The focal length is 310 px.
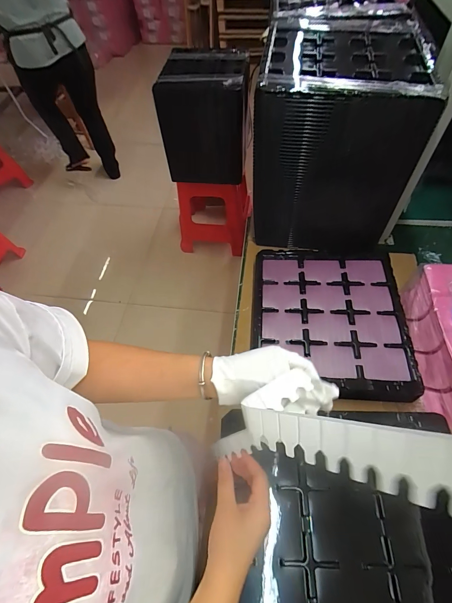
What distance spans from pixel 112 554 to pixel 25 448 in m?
0.113

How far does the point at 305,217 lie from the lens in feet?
2.833

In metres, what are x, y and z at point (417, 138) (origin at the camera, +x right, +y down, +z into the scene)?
(0.373, -0.318, 0.597)

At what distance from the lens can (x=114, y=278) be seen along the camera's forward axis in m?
2.428

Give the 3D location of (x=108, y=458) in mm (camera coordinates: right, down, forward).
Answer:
(-99, 133, 261)

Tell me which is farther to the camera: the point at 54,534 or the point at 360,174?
the point at 360,174

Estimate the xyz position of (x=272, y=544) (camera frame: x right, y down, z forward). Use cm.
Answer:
(6.1, 31.8, 39.8)

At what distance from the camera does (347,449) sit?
0.178m

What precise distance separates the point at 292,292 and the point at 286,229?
246mm

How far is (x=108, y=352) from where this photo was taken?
16.28 inches

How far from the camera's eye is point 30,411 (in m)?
0.219

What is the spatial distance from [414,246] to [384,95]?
1.474 ft

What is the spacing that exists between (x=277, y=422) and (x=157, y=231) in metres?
2.014

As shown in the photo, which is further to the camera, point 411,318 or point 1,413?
point 411,318

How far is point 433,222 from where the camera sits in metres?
0.871

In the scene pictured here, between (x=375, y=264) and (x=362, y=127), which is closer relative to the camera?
(x=362, y=127)

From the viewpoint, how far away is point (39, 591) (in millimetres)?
184

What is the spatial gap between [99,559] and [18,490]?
0.275ft

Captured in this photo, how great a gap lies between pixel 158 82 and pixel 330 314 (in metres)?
1.067

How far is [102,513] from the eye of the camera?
0.238m

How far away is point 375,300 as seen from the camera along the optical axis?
2.318ft

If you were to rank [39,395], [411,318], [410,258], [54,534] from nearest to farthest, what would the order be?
1. [54,534]
2. [39,395]
3. [411,318]
4. [410,258]

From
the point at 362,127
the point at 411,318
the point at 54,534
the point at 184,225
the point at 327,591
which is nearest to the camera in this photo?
the point at 54,534
